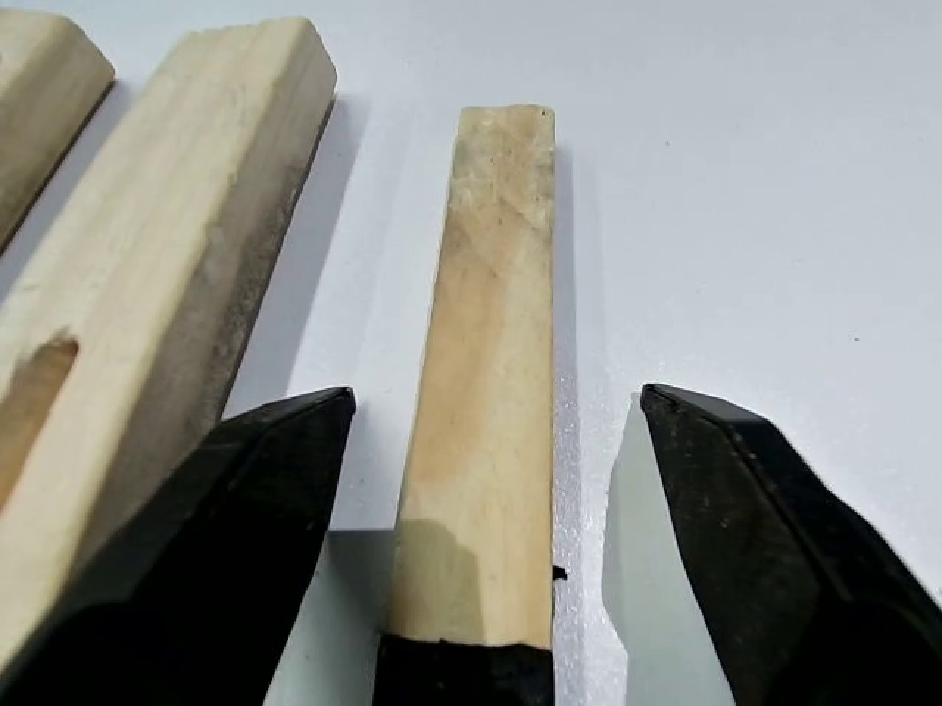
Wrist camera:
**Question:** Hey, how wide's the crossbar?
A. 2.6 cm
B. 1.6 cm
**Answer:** A

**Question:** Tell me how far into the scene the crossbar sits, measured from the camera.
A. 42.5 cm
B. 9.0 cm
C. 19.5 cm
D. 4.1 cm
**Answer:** B

